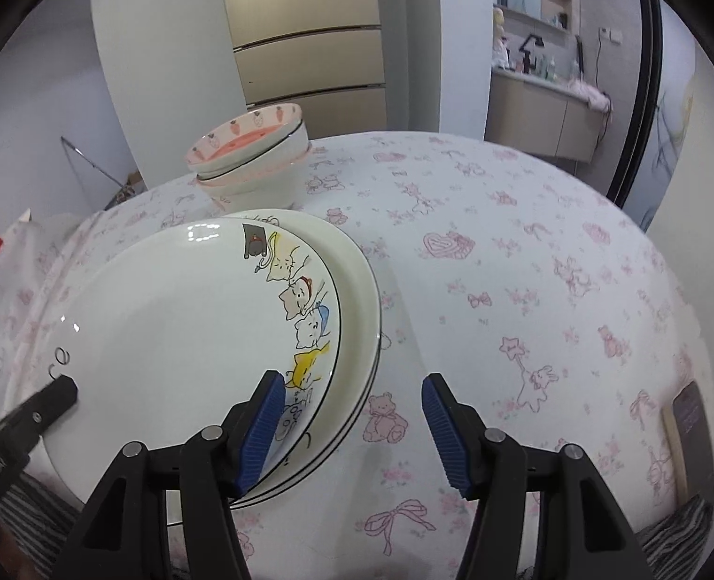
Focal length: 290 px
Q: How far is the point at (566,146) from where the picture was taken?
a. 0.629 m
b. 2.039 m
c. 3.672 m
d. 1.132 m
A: d
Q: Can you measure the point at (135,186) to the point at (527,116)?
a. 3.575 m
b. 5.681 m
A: a
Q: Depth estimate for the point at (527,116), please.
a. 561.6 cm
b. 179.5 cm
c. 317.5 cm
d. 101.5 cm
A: d
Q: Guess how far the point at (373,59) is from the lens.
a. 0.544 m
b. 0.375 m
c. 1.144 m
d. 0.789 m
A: d
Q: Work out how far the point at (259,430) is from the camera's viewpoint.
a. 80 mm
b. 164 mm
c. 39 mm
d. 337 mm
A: a
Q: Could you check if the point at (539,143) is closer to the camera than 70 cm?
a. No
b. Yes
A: a
